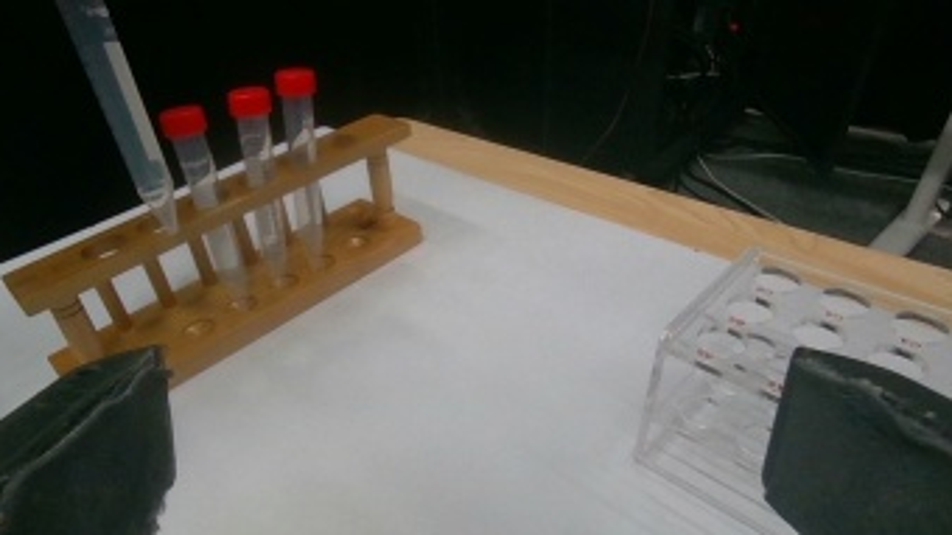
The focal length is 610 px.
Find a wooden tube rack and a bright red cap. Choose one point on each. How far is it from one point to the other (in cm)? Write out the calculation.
Wooden tube rack: pixel (197, 323), depth ≈ 36.2 cm
Bright red cap: pixel (292, 77), depth ≈ 32.6 cm
Difference across the image ≈ 14.6 cm
Depth difference = 36.2 - 32.6 = 3.6 cm
Straight-line distance = √(difference across the image² + depth difference²) = √(14.6² + 3.6²) = 15.0 cm
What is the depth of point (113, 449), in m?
0.07
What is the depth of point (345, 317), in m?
0.37
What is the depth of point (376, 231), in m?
0.42
